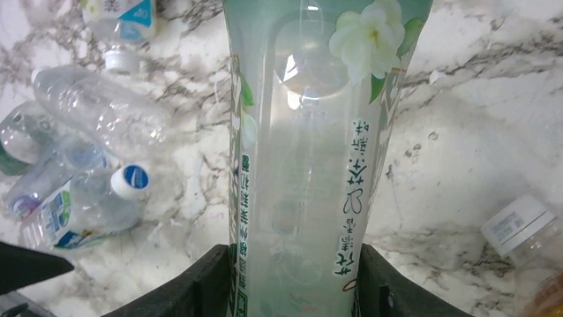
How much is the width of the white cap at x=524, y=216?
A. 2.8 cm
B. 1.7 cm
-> B
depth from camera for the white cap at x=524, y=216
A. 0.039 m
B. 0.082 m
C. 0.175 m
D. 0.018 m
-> C
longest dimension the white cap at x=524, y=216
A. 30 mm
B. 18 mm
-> A
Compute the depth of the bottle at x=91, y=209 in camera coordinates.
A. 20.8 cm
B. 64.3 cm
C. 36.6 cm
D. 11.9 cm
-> C
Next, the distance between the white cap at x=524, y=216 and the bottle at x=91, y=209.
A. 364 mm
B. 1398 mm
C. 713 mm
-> A
